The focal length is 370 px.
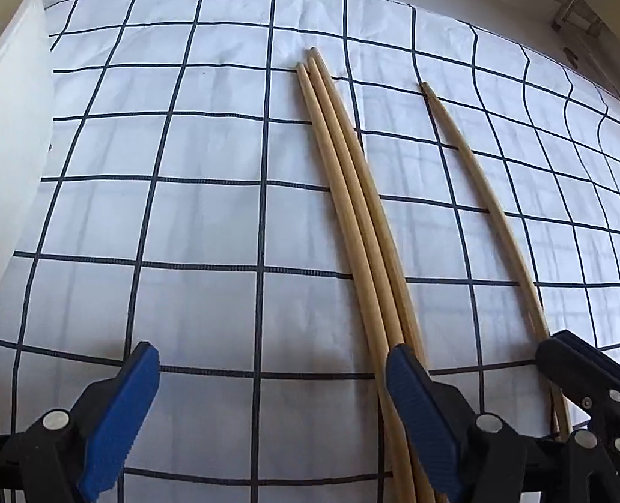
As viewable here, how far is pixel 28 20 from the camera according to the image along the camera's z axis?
0.256ft

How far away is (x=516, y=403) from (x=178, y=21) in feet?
0.905

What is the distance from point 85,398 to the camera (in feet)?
0.251

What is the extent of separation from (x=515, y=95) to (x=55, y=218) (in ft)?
0.970

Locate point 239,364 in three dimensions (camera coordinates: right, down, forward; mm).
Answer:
(-24, 40, 123)

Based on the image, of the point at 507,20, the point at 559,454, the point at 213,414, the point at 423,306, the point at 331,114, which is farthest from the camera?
the point at 507,20

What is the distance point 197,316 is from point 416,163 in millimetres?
126

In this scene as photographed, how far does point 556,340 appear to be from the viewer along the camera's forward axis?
0.446 ft

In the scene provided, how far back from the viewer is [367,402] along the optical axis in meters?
0.126

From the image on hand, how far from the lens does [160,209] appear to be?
0.460 ft

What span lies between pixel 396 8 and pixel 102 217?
219mm

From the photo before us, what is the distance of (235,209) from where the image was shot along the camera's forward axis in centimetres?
14.6

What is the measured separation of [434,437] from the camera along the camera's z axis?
0.080 meters

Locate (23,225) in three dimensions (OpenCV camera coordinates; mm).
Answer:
(-116, -11, 116)

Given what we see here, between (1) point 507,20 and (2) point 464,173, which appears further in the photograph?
(1) point 507,20

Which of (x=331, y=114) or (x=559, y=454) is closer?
(x=559, y=454)

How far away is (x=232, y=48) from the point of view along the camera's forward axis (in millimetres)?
185

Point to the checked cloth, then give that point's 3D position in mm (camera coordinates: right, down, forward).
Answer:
(184, 209), at (-50, -17, 142)
